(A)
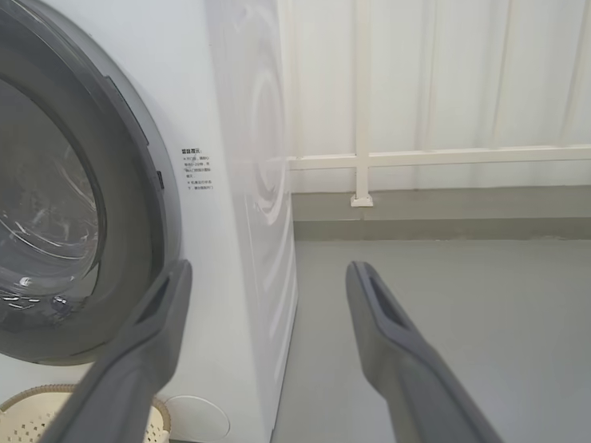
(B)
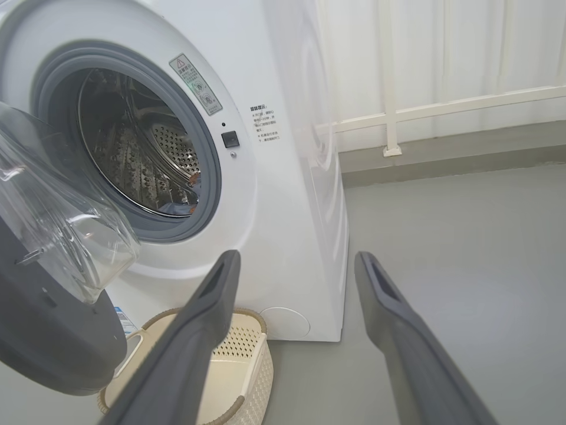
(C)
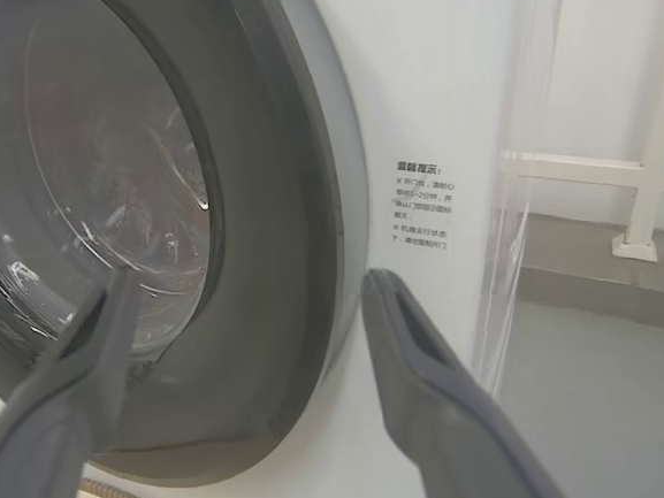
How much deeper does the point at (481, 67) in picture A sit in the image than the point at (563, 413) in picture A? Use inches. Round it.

17 inches

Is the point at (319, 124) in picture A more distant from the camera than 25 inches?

Yes

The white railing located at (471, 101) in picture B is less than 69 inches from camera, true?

Yes

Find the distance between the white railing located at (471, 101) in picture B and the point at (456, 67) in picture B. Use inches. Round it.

5 inches

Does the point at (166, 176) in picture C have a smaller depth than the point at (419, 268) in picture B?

Yes

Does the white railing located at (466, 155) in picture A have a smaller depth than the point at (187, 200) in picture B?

No

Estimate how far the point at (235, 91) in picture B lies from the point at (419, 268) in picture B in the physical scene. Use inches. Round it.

23 inches

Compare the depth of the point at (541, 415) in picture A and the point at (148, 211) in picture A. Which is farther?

The point at (541, 415) in picture A

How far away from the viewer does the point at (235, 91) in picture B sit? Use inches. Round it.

14 inches

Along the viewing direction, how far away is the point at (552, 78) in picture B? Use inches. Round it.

36 inches

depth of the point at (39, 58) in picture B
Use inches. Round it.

15 inches

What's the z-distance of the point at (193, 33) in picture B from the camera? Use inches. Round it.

13 inches

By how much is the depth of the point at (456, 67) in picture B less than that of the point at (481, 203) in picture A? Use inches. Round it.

9 inches

